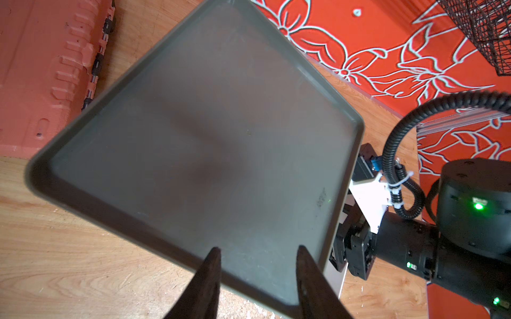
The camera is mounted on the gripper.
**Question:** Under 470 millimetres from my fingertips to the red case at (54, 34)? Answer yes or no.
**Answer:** yes

